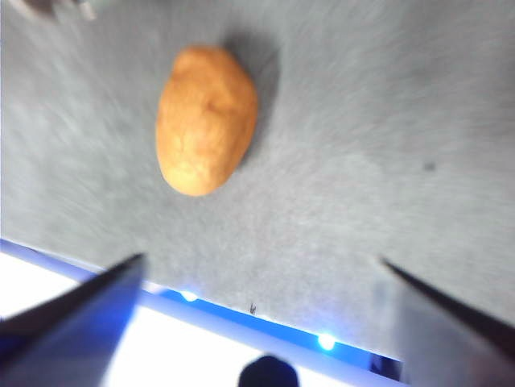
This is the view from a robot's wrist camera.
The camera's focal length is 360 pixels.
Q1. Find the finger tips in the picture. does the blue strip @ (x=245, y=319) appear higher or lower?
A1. lower

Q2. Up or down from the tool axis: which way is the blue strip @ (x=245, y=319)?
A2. down

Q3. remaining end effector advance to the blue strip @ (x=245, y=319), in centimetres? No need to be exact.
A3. 12

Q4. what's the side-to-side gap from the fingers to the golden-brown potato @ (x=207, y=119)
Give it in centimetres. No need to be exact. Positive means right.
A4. -3

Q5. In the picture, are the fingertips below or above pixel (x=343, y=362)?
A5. above

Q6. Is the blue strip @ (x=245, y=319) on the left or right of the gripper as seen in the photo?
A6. left

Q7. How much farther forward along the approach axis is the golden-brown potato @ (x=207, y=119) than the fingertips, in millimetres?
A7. 98

